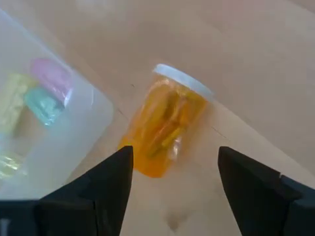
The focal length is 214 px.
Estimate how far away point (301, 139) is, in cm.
14.4
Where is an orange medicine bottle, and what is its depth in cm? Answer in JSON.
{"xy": [166, 124], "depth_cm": 13.3}
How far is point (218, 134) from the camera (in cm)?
16.0
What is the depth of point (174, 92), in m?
0.133
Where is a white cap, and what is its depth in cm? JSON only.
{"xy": [182, 80], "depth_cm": 13.4}
